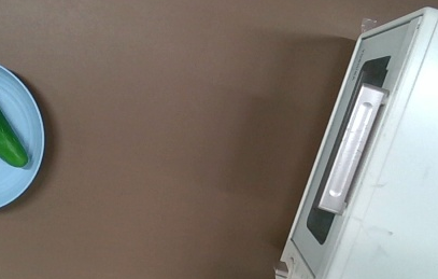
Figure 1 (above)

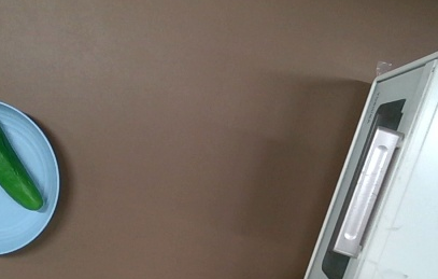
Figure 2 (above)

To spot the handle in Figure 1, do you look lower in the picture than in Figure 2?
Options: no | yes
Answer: no
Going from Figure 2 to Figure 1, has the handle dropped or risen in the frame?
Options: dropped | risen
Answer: risen
